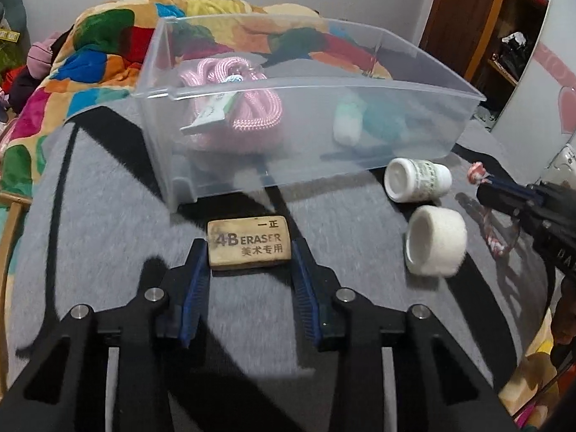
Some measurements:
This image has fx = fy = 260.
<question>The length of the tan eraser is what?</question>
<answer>About 39 mm.</answer>
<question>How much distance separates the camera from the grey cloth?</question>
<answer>About 136 mm.</answer>
